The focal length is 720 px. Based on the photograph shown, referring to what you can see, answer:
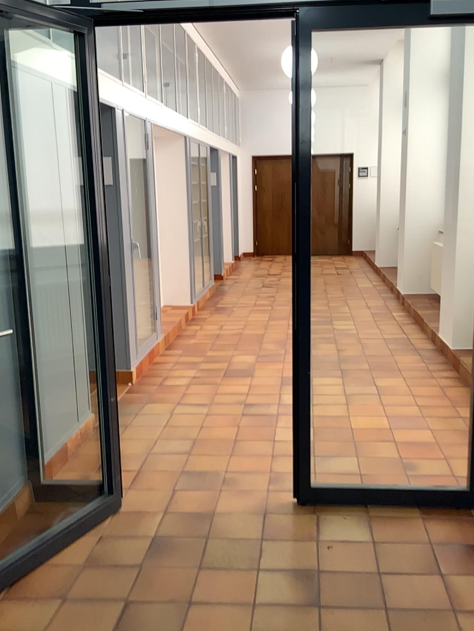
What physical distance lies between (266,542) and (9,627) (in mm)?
1131

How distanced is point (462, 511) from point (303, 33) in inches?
91.0

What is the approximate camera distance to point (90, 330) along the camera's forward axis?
11.1 feet

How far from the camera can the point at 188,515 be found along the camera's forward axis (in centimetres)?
350

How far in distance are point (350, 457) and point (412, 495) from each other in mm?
734

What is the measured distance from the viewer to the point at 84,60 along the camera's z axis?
10.7ft

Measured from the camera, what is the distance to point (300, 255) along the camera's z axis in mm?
3329

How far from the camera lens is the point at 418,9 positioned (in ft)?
9.94

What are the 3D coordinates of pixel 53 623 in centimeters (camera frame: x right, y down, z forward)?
(-68, 114, 267)

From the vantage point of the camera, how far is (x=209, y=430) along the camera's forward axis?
4.69 m

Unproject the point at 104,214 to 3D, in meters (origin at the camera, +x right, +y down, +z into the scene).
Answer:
(-0.61, -0.46, 3.37)

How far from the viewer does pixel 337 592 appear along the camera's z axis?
281cm

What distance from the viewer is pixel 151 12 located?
3.19 meters

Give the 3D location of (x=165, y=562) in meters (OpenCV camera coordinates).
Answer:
(-0.31, 1.05, 3.07)

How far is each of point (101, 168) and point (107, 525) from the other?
65.9 inches

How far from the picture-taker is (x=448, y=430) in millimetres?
4580
